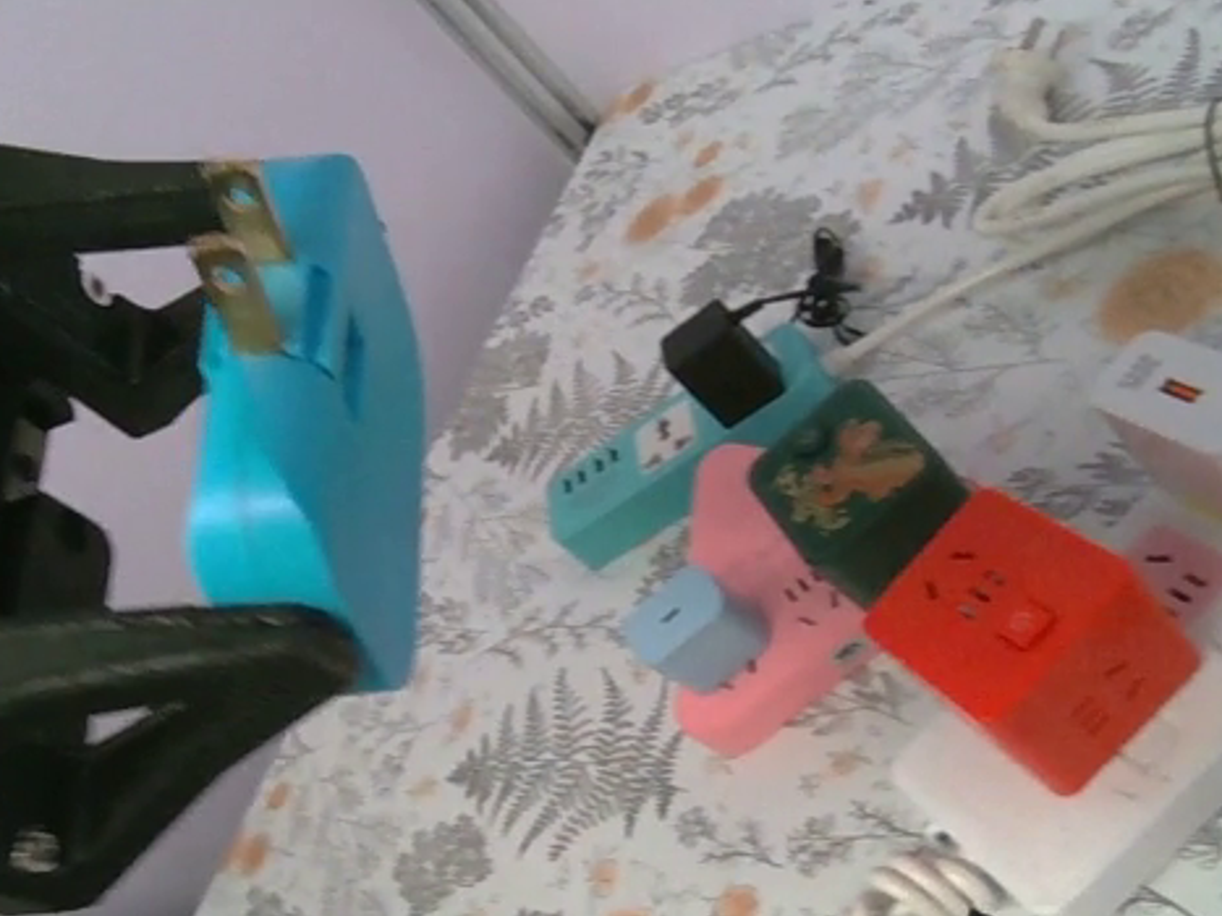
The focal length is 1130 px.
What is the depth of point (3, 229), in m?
0.165
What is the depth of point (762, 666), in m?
0.451
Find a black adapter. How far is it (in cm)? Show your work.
Pixel: (718, 359)
Edges: (681, 324), (762, 405)
Size in pixels = √((762 - 681)² + (405 - 324)²) = 115 px
True size ≈ 5.4 cm
Depth = focal length · true size / size in pixels = 1130 · 5.4 / 115 = 53.1 cm
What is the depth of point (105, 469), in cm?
72.4
